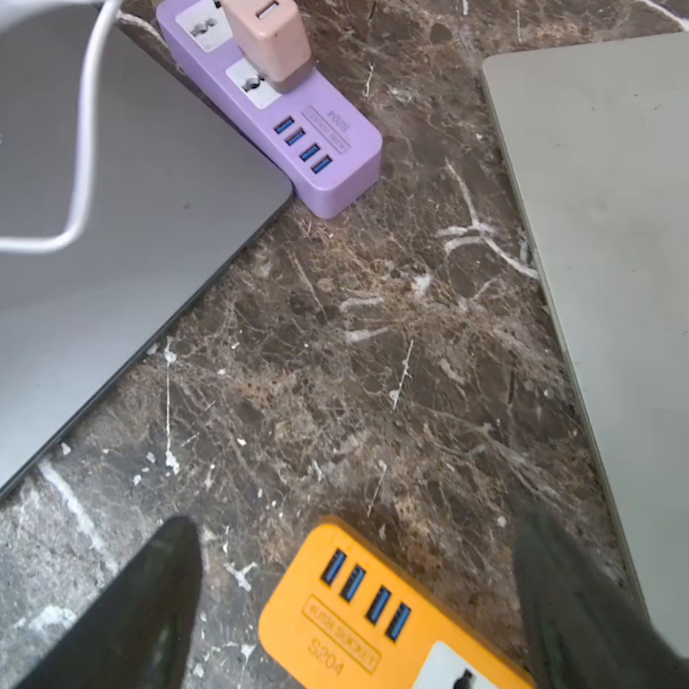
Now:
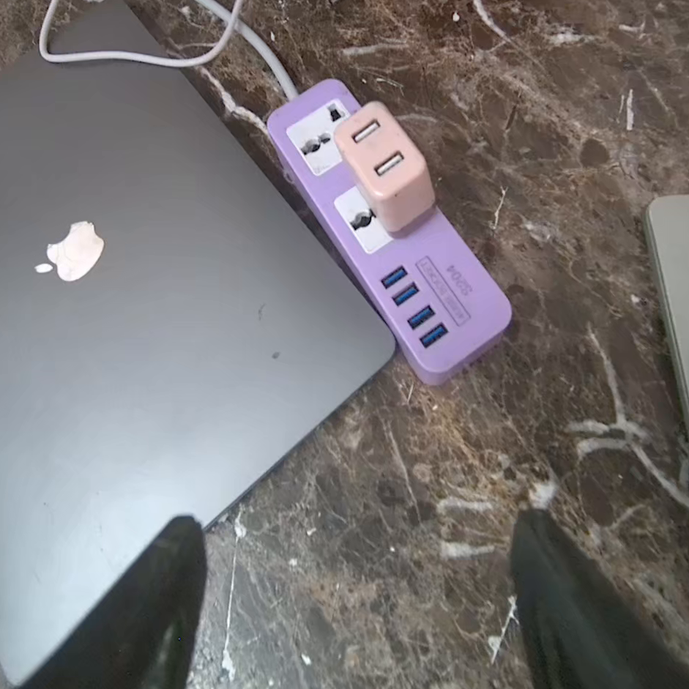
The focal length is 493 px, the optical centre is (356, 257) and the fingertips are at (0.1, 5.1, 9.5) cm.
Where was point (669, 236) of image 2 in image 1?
[496, 80]
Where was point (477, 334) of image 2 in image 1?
[357, 159]
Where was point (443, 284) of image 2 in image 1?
[326, 125]
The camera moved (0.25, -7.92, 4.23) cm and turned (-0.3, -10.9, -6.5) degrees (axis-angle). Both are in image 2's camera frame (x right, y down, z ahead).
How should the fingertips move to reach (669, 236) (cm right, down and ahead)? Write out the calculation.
In image 1: (496, 80)
Lens distortion: small, but non-square pixels can throw off triangulation
Depth by eye ≈ 24.2 cm
Right of the camera = (x - centre x) * depth / focal length = (669 - 356) * 24.2 / 493 = 15.4 cm
Down from the camera = (y - centre y) * depth / focal length = (236 - 257) * 24.2 / 493 = -1.0 cm
Offset = (right, down, depth) - fingertips = (15.4, -1.0, 24.2) - (0.1, 5.1, 9.5) = (15.3, -6.1, 14.7) cm
Between the fingers? no
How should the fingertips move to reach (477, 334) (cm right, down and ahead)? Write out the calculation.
In image 1: (357, 159)
Lens distortion: small, but non-square pixels can throw off triangulation
Depth by eye ≈ 21.7 cm
Right of the camera ≈ 5.3 cm
Down from the camera ≈ 3.2 cm
Offset = (right, down, depth) - fingertips = (5.3, 3.2, 21.7) - (0.1, 5.1, 9.5) = (5.2, -1.9, 12.2) cm
Between the fingers? no
